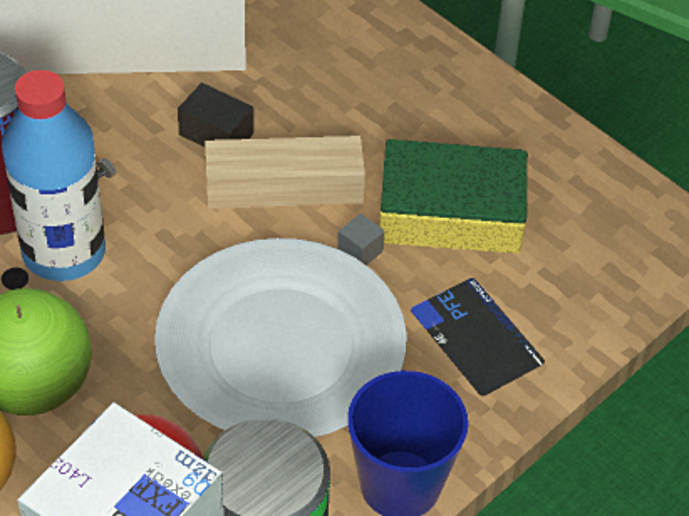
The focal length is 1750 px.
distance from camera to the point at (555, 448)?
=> ~2.16 m
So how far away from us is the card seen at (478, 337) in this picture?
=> ~1.19 m
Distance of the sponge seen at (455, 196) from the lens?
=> ~1.22 m
